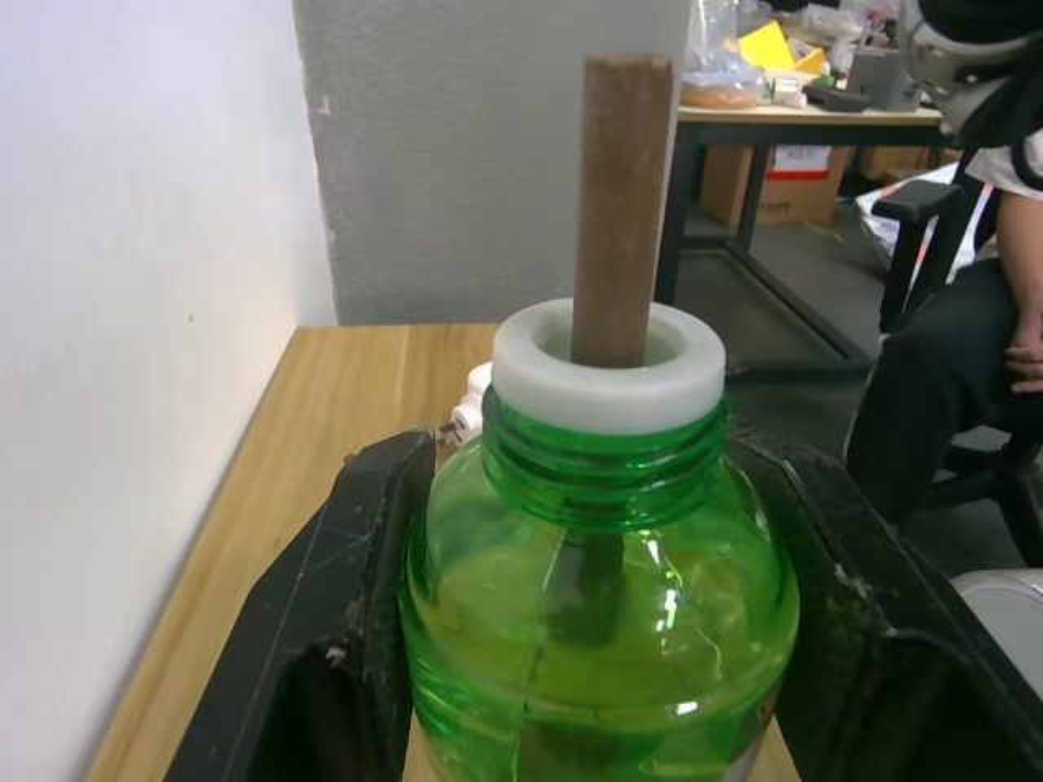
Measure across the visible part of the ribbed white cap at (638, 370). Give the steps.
Physical size ≈ 2.3 cm
Opposite edges: (492, 360), (724, 376)
Size in pixels = √((724 − 492)² + (376 − 360)²) = 233 px
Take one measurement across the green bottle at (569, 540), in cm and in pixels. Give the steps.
Physical size ≈ 4.0 cm
Opposite edges: (409, 540), (778, 540)
Size in pixels = 778 − 409 = 369 px
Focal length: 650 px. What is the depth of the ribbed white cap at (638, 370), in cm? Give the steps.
Distance = focal length × physical size / size in pixels = 650 × 2.3 / 233 = 6.4 cm
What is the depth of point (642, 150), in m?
0.058
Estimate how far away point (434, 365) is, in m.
0.500
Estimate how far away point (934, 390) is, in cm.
88.9
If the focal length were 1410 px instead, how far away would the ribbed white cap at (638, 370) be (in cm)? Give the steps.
Distance = focal length × physical size / size in pixels = 1410 × 2.3 / 233 = 13.9 cm
